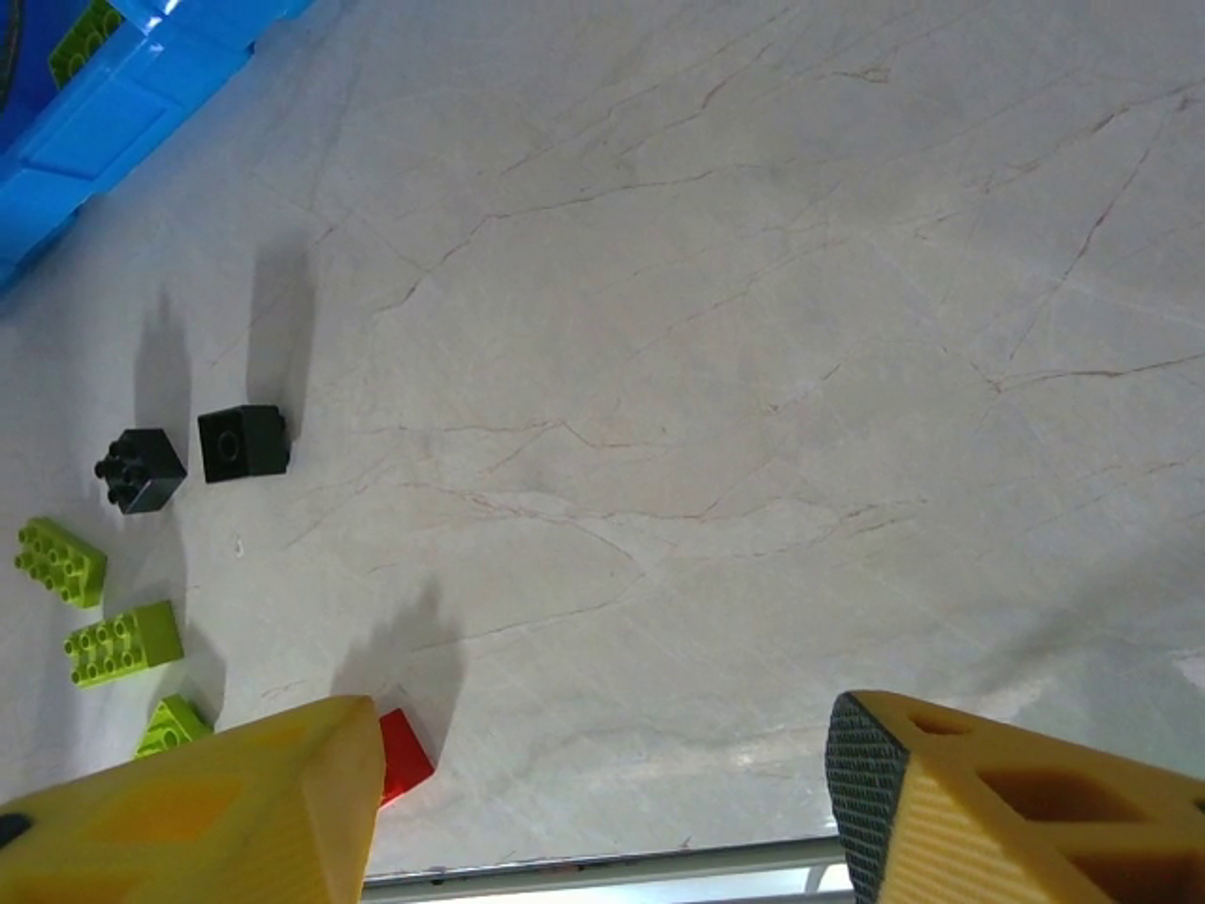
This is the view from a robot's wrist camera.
Query: If the photo is cropped starting at the lower edge, would the red lego at (407,767) be removed before the lime-green lego at (51,556)?
Result: Yes.
Query: In the camera's view, which way would the red lego at (407,767) need to slide to line up with the lime-green lego at (51,556): left or right?
Result: Left.
Query: To crop the lime-green lego at (51,556) out of the photo while keeping the green brick at (174,726), which edge should you trim from: top or bottom?
Result: Top.
Query: From the camera's own point of view, is the lime-green lego at (51,556) toward its left or right?
Result: Left.
Query: If a pointer moved straight across the picture from right to left, would it pass the red lego at (407,767) before the green brick at (174,726)?
Result: Yes.
